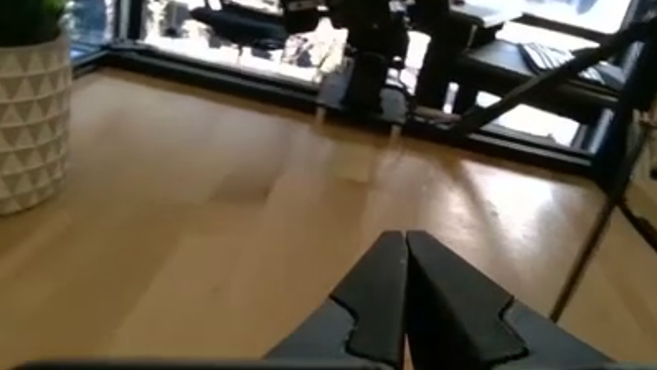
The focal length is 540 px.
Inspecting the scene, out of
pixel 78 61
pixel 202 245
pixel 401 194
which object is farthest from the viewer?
pixel 78 61

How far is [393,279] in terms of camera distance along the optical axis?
80 millimetres

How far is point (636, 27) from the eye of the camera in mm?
667

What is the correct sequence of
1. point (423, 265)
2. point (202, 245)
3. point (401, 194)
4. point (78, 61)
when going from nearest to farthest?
1. point (423, 265)
2. point (202, 245)
3. point (401, 194)
4. point (78, 61)

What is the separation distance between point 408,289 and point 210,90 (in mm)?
712

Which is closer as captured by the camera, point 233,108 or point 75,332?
point 75,332

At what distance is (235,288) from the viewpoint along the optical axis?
0.378 meters

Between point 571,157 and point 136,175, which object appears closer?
point 136,175

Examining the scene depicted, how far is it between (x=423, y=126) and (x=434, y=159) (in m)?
0.075

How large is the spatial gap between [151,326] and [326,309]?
28.8 cm

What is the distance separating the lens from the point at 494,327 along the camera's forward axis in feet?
0.215

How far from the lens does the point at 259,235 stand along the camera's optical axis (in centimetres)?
44.6

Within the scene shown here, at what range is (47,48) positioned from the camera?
369mm

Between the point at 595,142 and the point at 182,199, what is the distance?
0.608 m

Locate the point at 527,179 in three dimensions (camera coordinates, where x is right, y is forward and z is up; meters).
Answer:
(0.266, 0.702, 0.008)

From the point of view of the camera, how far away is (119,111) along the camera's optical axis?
61.7 cm

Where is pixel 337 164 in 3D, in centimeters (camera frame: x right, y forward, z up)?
(1.1, 61.4, 2.4)

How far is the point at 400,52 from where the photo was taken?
716 mm

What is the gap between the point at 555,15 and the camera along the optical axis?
11.717ft

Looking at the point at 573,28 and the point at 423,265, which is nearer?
the point at 423,265

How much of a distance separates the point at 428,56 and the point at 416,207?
2.099 ft

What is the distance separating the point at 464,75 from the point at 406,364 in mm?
868

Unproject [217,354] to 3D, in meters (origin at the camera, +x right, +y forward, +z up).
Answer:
(-0.065, 0.320, -0.099)
